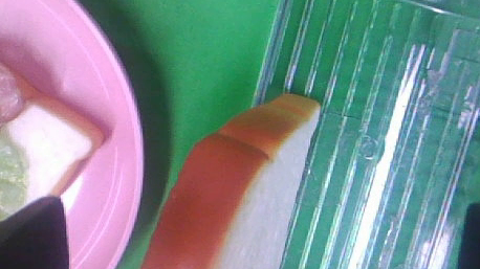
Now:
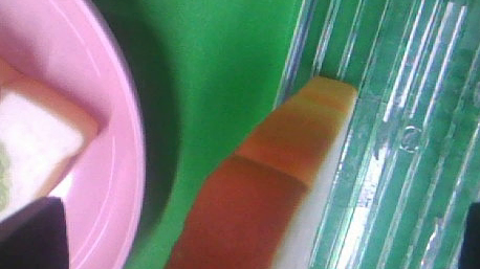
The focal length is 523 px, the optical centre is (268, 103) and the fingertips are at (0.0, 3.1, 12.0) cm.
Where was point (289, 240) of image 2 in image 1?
[256, 193]
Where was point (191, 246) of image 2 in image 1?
[180, 193]
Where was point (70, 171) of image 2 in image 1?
[80, 174]
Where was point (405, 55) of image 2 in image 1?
[359, 77]
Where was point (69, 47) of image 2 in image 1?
[81, 69]
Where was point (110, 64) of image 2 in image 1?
[115, 82]
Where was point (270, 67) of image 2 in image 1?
[248, 86]
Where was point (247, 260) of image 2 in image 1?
[222, 200]
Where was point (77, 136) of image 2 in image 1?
[86, 142]
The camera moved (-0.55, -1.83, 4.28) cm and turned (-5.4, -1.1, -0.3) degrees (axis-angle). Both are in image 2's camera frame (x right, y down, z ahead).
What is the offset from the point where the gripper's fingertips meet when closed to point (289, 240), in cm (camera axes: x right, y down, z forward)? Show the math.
In image 1: (256, 193)
Lens distortion: small
Corrected for the turn = (256, 193) rotated by (5.4, 1.1, 0.3) degrees = (266, 143)
Parallax in y = 143 - 240 = -97 px
Pixels from centre = 143 - 103 = 40 px
Depth = (focal length × move down - pixels from centre × move ahead) / parallax = (523 × (-1.83) - 40 × 4.28) / (-97) = (-957.09 - 171.2) / (-97) = -1128.29 / (-97) = 11.6 cm
Right of the camera = (x - centre x) × depth / focal length = (289 - 268) × 11.6 / 523 = 0.5 cm
Down from the camera = (y - centre y) × depth / focal length = (240 - 103) × 11.6 / 523 = 3.0 cm
Offset = (right, down, depth) - fingertips = (0.5, 3.0, 11.6) - (0.0, 3.1, 12.0) = (0.5, -0.1, -0.4) cm
Between the fingers? yes
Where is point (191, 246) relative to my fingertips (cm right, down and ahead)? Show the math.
In image 1: (180, 193)
Lens distortion: small
Corrected for the turn = (180, 193) rotated by (5.4, 1.1, 0.3) degrees = (191, 142)
Parallax in y = 142 - 246 = -104 px
Pixels from centre = 142 - 103 = 39 px
Depth = (focal length × move down - pixels from centre × move ahead) / parallax = (523 × (-1.83) - 39 × 4.28) / (-104) = (-957.09 - 166.92) / (-104) = -1124.01 / (-104) = 10.8 cm
Right of the camera = (x - centre x) × depth / focal length = (191 - 268) × 10.8 / 523 = -1.6 cm
Down from the camera = (y - centre y) × depth / focal length = (246 - 103) × 10.8 / 523 = 3.0 cm
Offset = (right, down, depth) - fingertips = (-1.6, 3.0, 10.8) - (0.0, 3.1, 12.0) = (-1.6, -0.1, -1.2) cm
Between the fingers? yes
